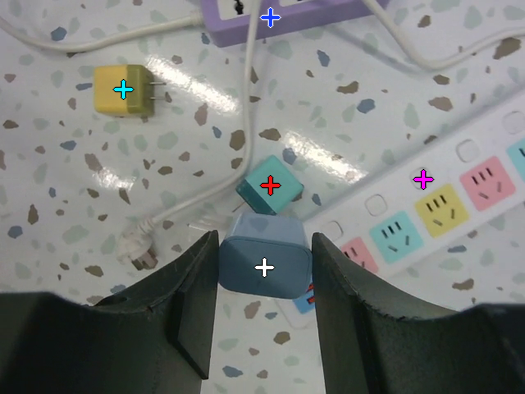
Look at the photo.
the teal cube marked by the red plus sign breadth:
4.4 cm.
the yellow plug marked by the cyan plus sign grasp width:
4.9 cm.
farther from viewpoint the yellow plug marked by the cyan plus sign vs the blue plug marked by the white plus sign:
The yellow plug.
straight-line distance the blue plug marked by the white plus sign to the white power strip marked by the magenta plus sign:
17.7 cm.
